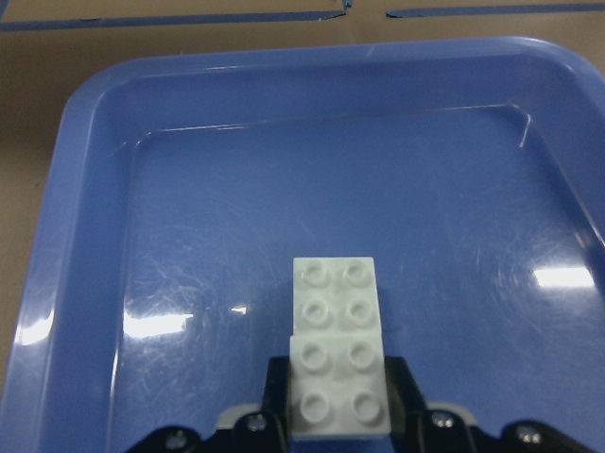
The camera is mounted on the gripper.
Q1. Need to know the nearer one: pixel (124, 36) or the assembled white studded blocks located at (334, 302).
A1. The assembled white studded blocks located at (334, 302).

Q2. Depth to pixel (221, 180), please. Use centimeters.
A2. Approximately 21.9 centimeters.

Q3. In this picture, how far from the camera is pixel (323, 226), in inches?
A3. Approximately 8.1 inches.

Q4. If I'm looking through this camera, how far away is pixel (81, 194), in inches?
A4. Approximately 7.0 inches.

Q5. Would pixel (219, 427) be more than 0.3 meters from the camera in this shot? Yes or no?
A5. No.

